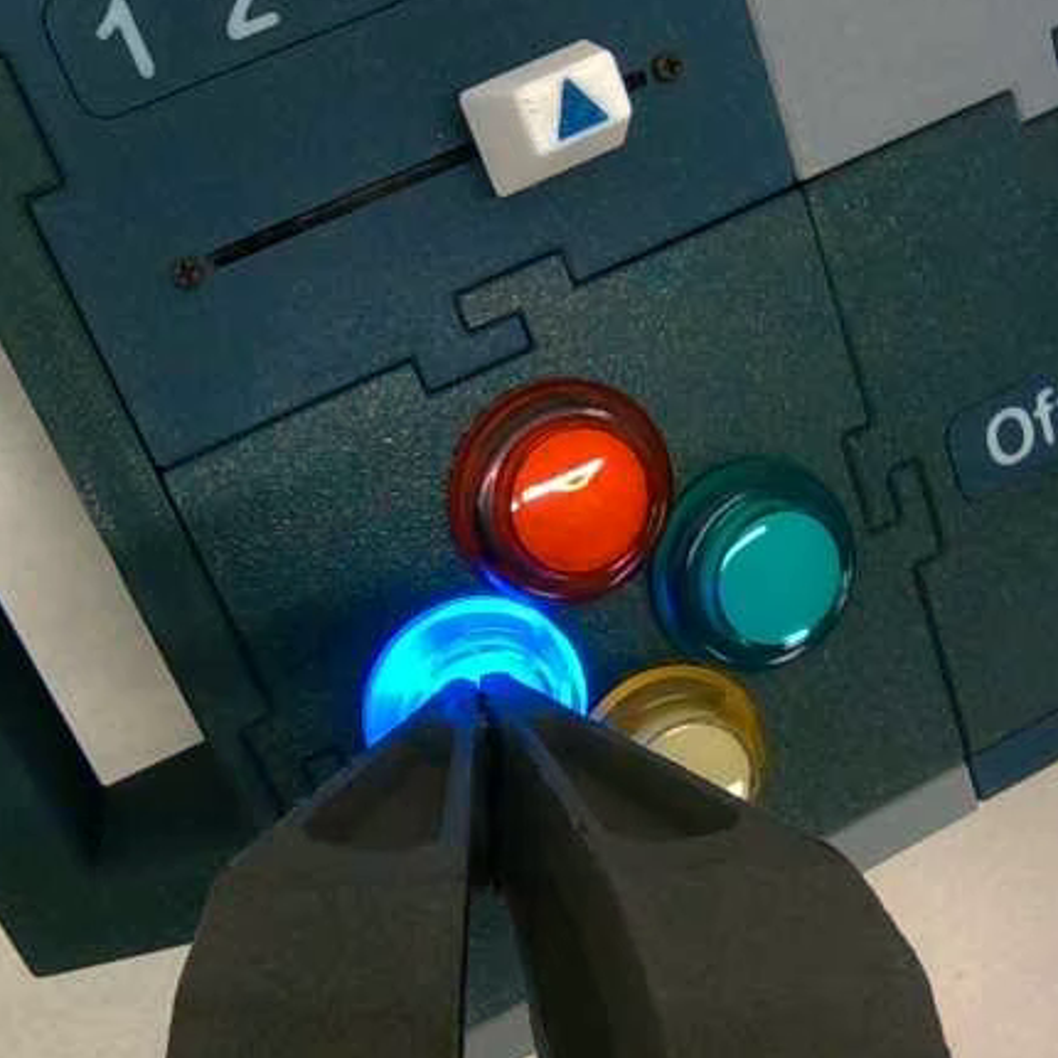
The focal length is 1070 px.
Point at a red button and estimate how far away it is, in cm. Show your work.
Pixel: (559, 495)
Opposite edges: (539, 593), (581, 383)
Apparent span = √((581 - 539)² + (593 - 383)²) = 214 px
Actual span ≈ 3.0 cm
Depth = focal length · actual span / apparent span = 1070 · 3.0 / 214 = 15.0 cm
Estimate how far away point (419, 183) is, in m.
0.141
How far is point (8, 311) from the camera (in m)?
0.133
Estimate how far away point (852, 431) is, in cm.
16.3
